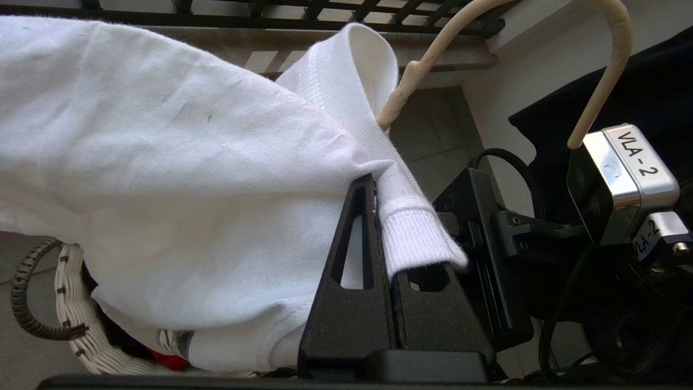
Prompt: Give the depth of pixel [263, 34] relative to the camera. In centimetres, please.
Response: About 71.9 centimetres from the camera.

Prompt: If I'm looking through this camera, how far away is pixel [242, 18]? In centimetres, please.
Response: Roughly 64.4 centimetres.

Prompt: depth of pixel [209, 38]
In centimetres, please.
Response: Looks like 65.3 centimetres.

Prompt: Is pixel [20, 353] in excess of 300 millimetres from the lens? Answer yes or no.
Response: yes

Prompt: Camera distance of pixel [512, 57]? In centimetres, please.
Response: Around 120.1 centimetres.

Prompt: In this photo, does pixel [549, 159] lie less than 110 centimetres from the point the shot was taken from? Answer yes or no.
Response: yes

